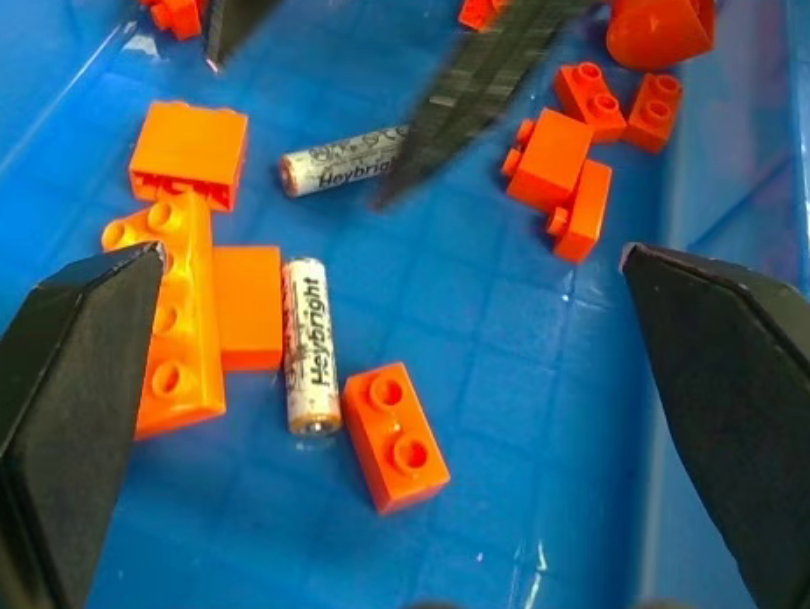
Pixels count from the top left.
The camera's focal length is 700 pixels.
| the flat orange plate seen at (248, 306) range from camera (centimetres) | 17.2 |
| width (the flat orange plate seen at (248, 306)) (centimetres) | 1.5 |
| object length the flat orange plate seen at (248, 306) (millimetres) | 32 |
